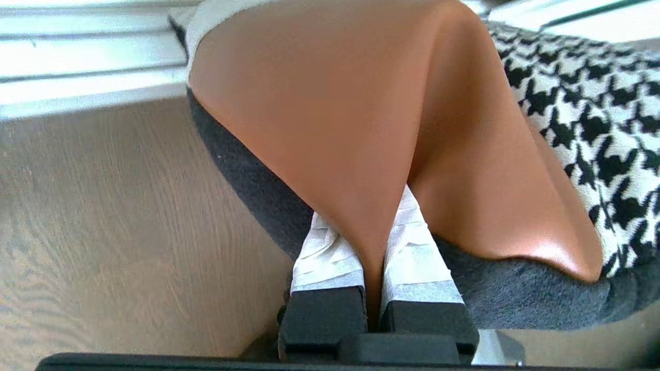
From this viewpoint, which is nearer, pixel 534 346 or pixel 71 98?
pixel 71 98

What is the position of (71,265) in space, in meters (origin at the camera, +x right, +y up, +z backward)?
(-0.369, -0.107, -0.470)

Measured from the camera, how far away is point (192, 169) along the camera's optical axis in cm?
52.9

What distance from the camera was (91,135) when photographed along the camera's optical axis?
46.2cm

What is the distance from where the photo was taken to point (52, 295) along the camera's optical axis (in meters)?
0.46

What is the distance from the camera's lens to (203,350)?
1.883 feet

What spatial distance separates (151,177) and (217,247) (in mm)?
153

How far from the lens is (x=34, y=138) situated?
0.43m

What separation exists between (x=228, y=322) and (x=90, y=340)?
7.93 inches

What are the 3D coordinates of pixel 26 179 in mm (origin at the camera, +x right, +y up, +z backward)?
(-401, 14, -435)

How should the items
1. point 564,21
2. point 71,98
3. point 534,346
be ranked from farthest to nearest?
point 534,346
point 564,21
point 71,98

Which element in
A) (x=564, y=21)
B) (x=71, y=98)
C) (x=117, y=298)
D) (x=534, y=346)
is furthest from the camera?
(x=534, y=346)

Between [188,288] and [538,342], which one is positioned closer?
[188,288]

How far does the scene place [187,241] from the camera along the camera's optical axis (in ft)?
1.77

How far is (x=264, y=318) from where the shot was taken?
0.62 meters

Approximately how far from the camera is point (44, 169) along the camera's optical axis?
44.3 cm

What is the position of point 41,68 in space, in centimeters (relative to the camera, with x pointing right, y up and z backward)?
(-32.9, 13.8, -37.6)

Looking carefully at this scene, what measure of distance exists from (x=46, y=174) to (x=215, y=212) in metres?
0.23

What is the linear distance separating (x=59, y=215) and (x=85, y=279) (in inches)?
3.92

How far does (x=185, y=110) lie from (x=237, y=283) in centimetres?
30.2

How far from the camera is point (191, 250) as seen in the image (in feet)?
1.78

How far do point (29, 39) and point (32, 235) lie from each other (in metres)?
0.25

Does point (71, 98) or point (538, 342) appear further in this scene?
point (538, 342)
